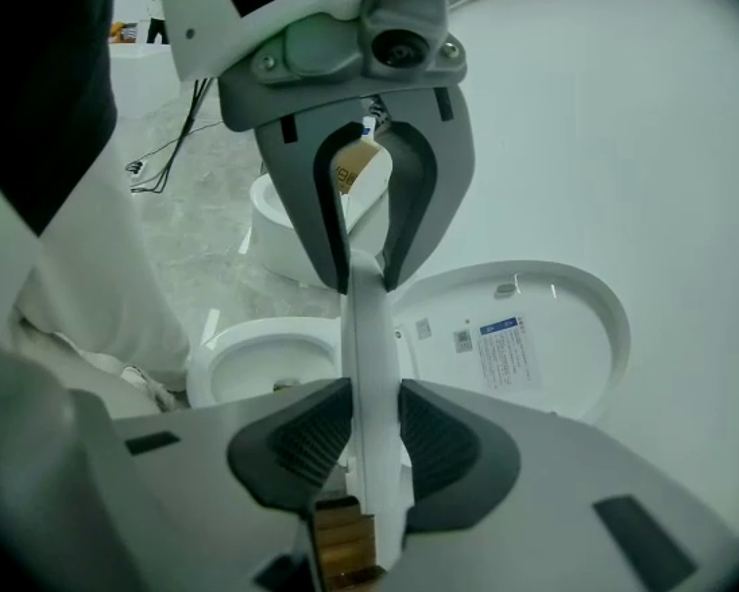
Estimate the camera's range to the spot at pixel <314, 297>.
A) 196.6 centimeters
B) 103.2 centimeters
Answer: B
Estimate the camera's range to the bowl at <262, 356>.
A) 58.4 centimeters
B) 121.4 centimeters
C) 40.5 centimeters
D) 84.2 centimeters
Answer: A
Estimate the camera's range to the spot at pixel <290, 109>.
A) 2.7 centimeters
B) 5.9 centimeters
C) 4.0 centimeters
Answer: B
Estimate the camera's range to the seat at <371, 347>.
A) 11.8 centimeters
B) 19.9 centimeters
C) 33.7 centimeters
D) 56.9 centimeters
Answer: A
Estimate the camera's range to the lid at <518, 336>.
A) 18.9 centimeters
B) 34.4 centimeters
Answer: B
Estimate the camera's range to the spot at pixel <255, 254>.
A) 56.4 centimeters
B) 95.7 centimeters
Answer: B
